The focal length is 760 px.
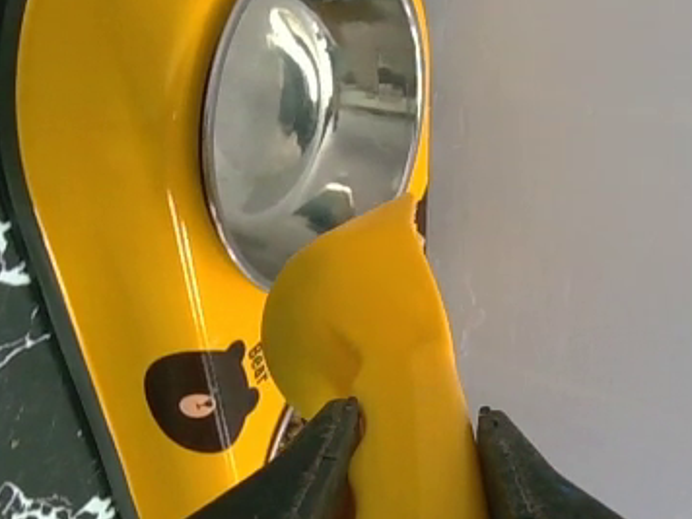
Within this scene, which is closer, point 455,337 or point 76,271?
point 76,271

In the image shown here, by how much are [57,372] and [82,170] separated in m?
0.08

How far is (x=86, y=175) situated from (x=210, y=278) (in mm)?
54

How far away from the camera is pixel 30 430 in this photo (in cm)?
28.6

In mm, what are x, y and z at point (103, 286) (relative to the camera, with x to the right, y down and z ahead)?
(-83, 10, 274)

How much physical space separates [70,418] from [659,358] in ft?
1.06

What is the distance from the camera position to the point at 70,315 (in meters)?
0.28

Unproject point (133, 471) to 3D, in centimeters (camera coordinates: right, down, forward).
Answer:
(-8.9, 8.9, 32.3)

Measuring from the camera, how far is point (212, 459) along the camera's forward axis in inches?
12.32

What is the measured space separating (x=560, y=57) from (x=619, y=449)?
0.26 meters

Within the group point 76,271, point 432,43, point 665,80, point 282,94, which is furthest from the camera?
point 432,43

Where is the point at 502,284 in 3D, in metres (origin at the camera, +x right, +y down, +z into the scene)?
(0.100, 0.016, 0.479)

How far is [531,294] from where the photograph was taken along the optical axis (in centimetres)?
47.0

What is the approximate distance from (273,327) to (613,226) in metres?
0.28

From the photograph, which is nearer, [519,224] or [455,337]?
[519,224]

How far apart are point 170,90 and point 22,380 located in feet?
0.38

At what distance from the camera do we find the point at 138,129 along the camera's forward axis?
0.808 ft

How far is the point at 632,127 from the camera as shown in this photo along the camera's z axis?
388 mm

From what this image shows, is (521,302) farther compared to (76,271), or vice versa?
(521,302)

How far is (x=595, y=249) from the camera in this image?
430 mm

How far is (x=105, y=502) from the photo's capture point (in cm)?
32.4

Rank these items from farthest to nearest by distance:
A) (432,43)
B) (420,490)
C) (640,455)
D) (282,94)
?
(640,455), (432,43), (282,94), (420,490)

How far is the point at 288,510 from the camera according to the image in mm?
91
